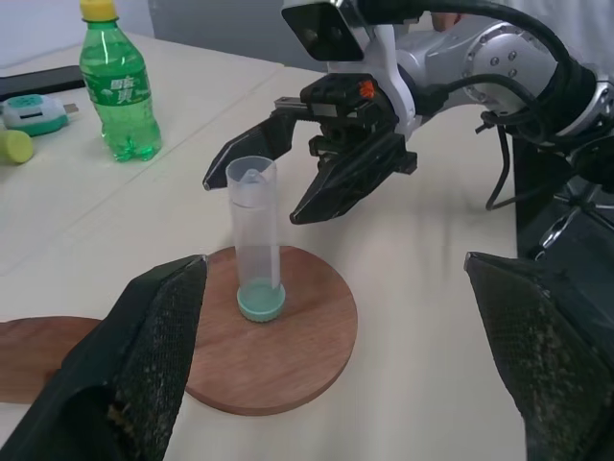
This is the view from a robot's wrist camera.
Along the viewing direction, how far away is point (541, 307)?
about 7.0 centimeters
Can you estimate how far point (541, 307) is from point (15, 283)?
about 33.5 centimeters
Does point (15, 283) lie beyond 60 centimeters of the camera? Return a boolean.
false
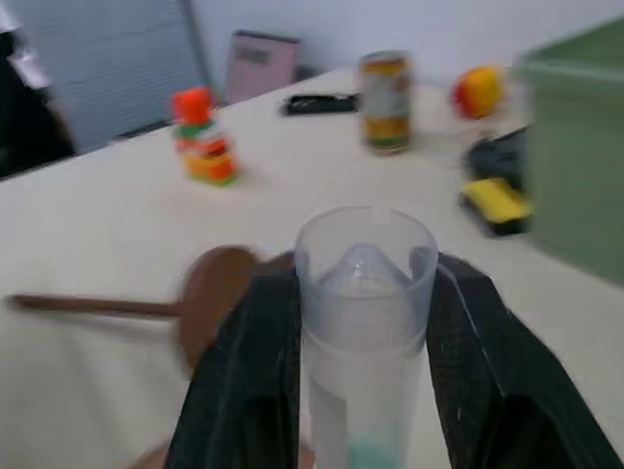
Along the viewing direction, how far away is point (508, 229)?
about 34.7 centimeters
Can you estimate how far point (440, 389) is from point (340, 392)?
about 2.4 centimeters
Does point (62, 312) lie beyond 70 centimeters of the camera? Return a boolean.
false
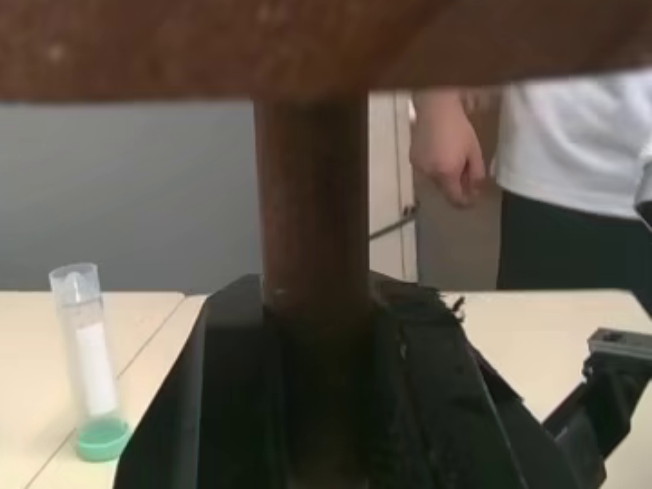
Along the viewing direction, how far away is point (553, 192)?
about 85.3 centimeters
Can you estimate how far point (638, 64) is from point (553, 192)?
about 83.6 centimeters
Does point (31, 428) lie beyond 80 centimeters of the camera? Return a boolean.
false
